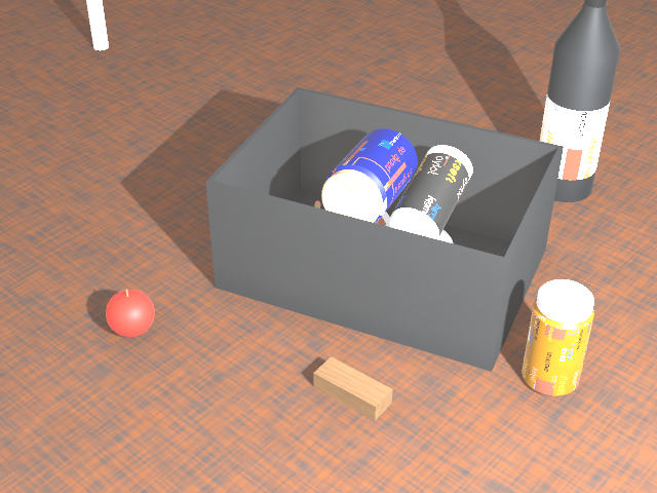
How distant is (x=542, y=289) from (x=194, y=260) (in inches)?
19.37

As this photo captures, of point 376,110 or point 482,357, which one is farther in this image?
point 376,110

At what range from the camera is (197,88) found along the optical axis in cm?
174.4

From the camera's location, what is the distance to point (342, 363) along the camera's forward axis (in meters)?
1.174

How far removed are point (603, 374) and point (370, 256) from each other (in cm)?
31.6

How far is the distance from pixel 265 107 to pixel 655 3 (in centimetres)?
88.5

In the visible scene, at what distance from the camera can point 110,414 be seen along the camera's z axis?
114.1 cm

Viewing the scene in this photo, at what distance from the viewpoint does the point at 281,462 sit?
1086mm

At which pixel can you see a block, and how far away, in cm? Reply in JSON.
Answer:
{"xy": [352, 388], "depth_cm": 114.1}

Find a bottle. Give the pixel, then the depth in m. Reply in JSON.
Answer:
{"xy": [432, 192], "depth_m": 1.243}

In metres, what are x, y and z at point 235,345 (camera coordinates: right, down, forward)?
(-0.115, 0.123, 1.231)

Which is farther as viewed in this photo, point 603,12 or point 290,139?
point 290,139

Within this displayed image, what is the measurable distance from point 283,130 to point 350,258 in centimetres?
27.6

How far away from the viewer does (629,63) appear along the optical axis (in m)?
1.825

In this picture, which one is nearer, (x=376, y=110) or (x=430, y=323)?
(x=430, y=323)

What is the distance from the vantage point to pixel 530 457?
1093 mm

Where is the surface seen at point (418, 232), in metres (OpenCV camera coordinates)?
(0.110, -0.017, 1.212)

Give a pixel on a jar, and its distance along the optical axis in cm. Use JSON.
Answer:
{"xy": [557, 337], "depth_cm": 110.3}

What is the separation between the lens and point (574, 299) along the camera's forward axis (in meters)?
1.104

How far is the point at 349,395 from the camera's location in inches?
44.89
